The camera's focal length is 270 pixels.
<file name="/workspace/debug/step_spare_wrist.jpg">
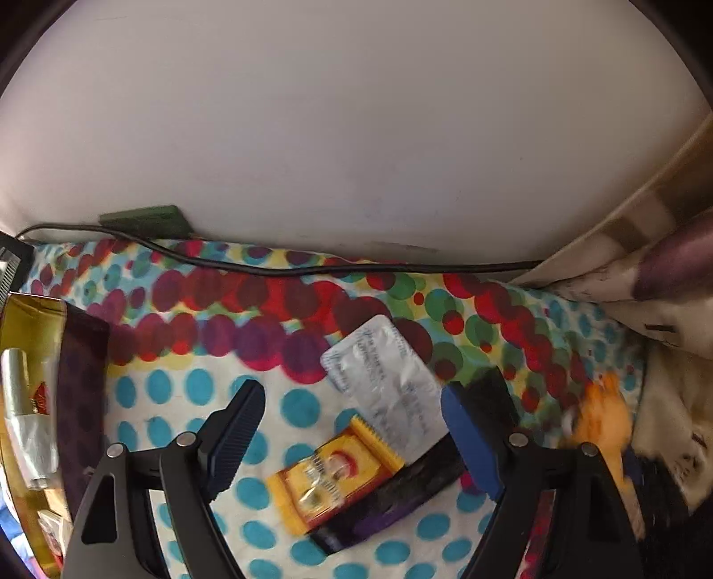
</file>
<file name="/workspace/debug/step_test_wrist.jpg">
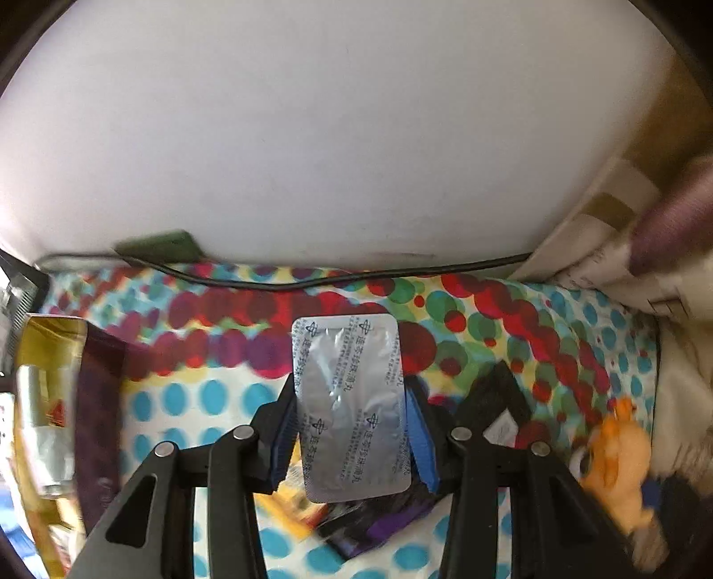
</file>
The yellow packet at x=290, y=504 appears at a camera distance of 11.9 cm.
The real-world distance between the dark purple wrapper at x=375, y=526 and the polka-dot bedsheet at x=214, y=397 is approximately 12.0 cm.
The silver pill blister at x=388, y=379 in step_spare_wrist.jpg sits 14.6 cm from the camera.
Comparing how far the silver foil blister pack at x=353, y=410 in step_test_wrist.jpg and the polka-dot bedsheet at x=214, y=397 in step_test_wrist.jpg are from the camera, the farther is the polka-dot bedsheet.
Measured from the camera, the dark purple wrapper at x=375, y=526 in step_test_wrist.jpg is 11.3 cm away.
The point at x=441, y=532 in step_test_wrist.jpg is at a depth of 11.0 cm.
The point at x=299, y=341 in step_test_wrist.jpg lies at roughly 10.2 cm from the camera.
